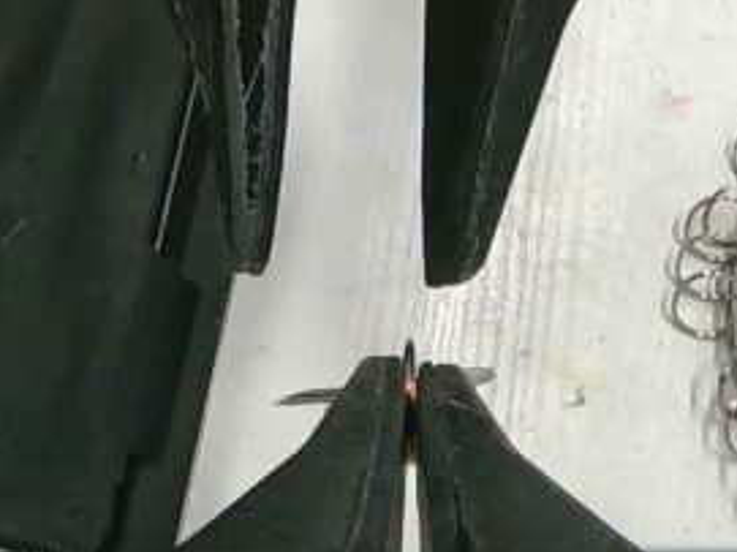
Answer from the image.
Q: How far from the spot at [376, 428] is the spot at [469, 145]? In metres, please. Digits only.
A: 0.047
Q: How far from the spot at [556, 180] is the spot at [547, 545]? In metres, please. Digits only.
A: 0.254
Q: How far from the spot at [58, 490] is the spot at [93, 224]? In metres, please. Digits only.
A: 0.075
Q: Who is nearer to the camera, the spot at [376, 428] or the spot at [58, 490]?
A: spot at [376, 428]
